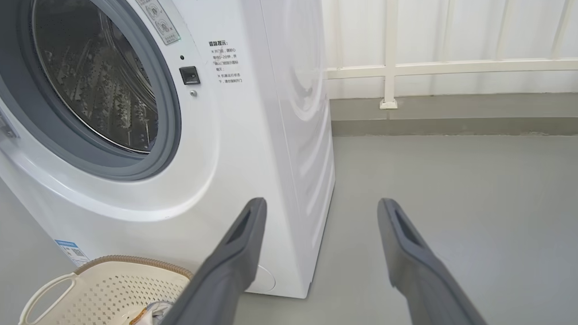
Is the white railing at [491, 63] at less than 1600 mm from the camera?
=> yes
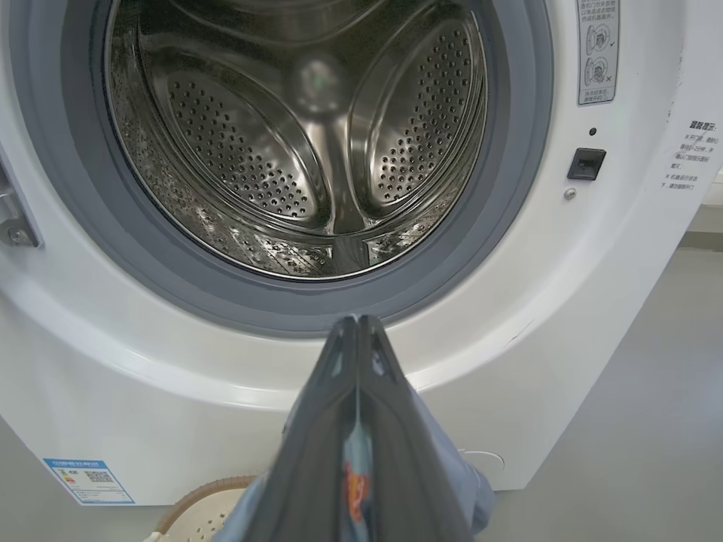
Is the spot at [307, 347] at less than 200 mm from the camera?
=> no
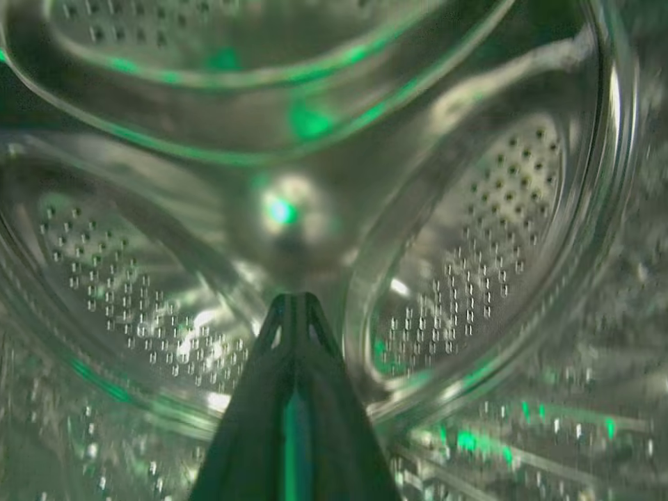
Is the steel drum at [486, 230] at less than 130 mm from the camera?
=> no
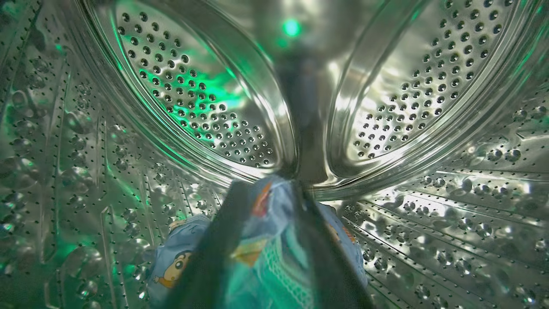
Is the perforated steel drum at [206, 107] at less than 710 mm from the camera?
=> yes
